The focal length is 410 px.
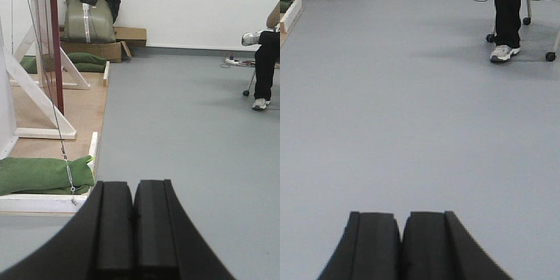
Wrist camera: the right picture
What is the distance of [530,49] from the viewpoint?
2.734 metres

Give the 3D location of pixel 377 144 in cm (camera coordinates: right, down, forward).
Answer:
(-17.9, 2.0, 174.5)

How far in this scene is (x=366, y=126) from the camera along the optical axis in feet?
6.101

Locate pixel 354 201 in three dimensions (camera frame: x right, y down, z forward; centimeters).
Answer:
(-23.0, 21.5, 144.6)

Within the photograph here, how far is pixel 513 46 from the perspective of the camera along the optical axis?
2.539 m

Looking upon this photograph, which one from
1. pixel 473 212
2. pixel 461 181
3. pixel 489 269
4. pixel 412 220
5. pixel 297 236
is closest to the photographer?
pixel 489 269

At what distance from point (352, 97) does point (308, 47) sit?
768mm

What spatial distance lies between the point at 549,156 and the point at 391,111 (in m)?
0.738

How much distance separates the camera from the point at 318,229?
1.327m

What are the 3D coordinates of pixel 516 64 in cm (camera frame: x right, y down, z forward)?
(57.5, -45.4, 251.5)

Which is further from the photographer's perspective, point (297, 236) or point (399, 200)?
point (399, 200)

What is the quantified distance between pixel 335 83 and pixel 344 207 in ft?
3.192

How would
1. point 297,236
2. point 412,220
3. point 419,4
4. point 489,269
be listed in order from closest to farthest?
point 489,269, point 412,220, point 297,236, point 419,4

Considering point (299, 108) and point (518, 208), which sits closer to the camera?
point (518, 208)

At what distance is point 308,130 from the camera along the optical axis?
1.812m

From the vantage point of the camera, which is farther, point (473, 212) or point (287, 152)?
point (287, 152)

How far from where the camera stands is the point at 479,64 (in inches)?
98.63

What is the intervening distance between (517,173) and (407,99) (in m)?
0.722

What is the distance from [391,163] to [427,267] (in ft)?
5.021

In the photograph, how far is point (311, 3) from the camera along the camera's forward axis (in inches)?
134.60

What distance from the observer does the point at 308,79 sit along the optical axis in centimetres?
223.7

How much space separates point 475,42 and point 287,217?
6.239 feet

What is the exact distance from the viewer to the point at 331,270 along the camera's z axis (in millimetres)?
109
